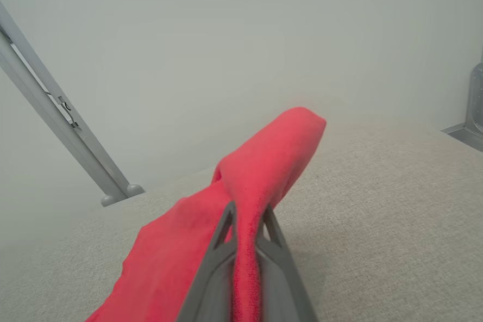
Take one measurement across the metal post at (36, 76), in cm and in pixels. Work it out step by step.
Real span ≈ 7.6 cm
Edge pixels: (19, 90), (47, 69)
Span in the image = √((47 - 19)² + (90 - 69)²) = 35 px
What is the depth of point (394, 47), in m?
0.60
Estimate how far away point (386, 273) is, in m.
0.19
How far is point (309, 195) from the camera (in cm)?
27.5
